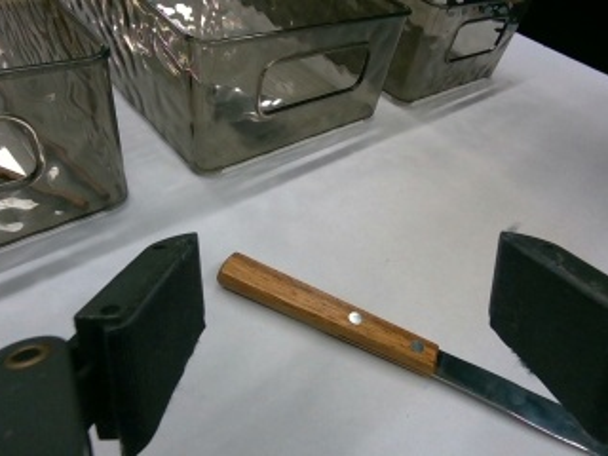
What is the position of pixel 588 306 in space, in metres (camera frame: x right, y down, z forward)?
(0.050, 0.014, 0.071)

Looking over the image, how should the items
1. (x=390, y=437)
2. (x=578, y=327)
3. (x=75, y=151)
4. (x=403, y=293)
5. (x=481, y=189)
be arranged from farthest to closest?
(x=481, y=189)
(x=403, y=293)
(x=75, y=151)
(x=390, y=437)
(x=578, y=327)

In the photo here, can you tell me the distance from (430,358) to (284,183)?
0.413ft

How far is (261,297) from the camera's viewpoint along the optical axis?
0.176 metres

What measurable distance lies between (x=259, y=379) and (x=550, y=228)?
203 millimetres

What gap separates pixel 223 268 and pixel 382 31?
173 millimetres

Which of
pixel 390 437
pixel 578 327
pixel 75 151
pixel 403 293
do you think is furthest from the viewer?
pixel 403 293

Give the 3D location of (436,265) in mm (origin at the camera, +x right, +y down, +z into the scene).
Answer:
(69, 19, 214)

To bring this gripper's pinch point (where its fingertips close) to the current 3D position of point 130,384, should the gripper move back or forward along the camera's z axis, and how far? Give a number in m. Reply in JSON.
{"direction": "back", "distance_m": 0.047}

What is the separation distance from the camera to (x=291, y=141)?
26.0 centimetres

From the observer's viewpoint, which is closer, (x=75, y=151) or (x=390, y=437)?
(x=390, y=437)

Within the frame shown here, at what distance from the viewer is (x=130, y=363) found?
2.59 inches

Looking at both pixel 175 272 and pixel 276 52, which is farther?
pixel 276 52

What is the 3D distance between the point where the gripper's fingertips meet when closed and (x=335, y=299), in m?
0.067

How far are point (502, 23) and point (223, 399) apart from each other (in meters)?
0.364

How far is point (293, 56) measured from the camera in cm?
21.3

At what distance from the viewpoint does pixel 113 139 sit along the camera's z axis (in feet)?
0.591

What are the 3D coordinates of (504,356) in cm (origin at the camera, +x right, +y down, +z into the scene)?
(9.0, 5.8, 18.2)

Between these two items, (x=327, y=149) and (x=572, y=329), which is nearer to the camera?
(x=572, y=329)

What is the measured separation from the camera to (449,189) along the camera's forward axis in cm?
26.3

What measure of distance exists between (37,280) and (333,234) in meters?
0.135

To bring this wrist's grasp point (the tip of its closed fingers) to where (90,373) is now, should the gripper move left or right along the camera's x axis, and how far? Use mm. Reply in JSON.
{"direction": "left", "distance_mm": 46}

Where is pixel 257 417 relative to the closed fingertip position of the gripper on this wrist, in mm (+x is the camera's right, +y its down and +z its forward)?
(-29, 60, 35)

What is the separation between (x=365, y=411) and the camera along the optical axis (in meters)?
0.155

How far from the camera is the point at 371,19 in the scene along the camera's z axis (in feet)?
0.764

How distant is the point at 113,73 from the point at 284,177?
13.3cm

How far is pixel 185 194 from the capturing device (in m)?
0.221
